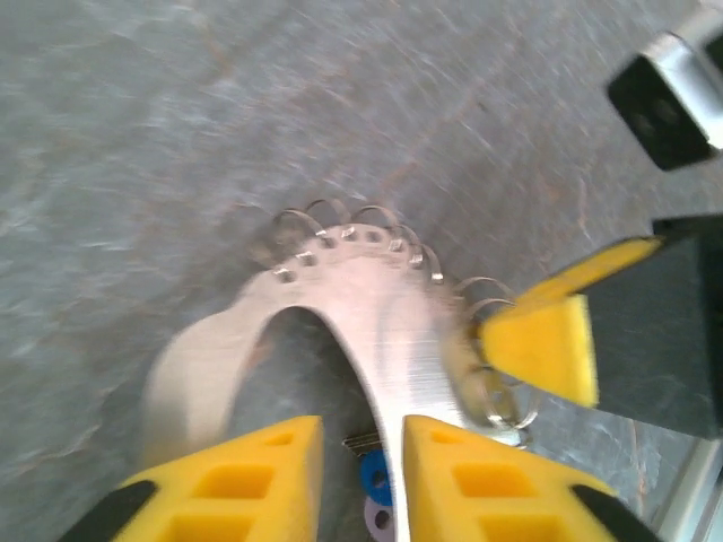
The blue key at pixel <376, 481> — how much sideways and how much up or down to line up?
right 0.6 centimeters / down 6.7 centimeters
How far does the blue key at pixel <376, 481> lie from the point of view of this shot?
approx. 16.1 centimeters
